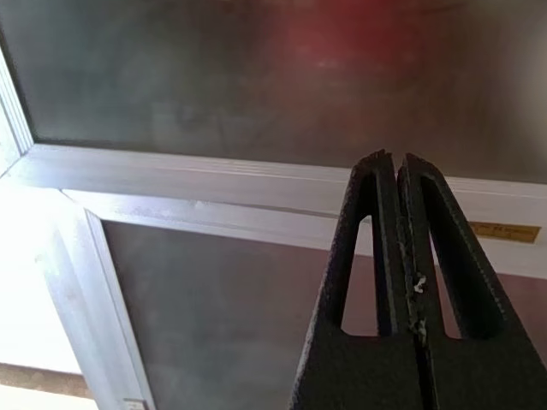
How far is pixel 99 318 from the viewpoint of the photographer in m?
0.55

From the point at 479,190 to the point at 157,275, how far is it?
274mm

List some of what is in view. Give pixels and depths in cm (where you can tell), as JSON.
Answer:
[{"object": "smaller glass panel", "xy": [227, 357]}, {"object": "orange label", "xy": [505, 231], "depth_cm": 36.3}]

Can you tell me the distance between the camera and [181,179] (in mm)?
399

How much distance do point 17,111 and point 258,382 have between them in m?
0.34

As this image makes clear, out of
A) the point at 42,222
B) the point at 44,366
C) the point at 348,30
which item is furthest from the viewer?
the point at 44,366

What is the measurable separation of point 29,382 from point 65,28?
0.96 metres

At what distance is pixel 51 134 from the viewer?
405 millimetres

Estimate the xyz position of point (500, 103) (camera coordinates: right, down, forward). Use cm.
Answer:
(13.4, -6.0, 31.3)

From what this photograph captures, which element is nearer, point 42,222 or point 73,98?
point 73,98

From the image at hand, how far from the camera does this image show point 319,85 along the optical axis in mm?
333

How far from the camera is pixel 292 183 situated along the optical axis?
378mm

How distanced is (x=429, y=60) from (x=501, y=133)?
0.223ft

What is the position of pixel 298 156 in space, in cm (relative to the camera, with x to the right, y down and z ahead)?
(1.7, -3.3, 37.0)

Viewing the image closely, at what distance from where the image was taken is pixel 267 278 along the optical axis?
17.95 inches

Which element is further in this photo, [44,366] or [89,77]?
[44,366]

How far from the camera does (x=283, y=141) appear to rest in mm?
366

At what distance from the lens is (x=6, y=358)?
1.13m
